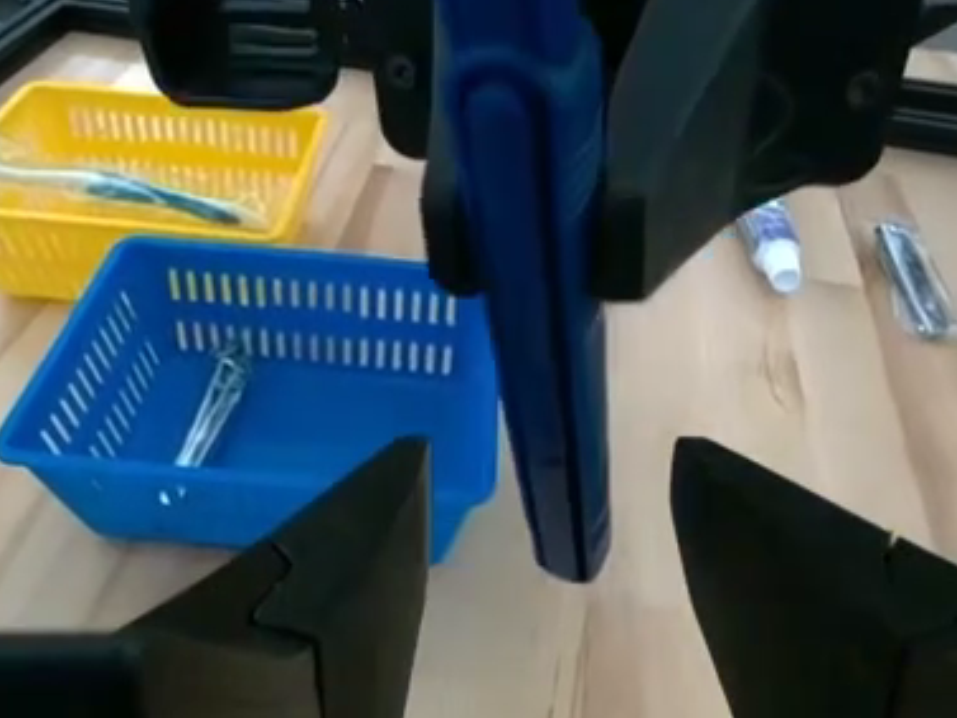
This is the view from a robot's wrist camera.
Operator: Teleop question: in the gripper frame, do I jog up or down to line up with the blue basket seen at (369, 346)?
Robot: down
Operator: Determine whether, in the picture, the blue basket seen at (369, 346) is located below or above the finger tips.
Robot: above
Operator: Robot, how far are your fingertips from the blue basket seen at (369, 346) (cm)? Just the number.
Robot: 24.2
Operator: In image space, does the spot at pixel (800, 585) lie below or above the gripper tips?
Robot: below
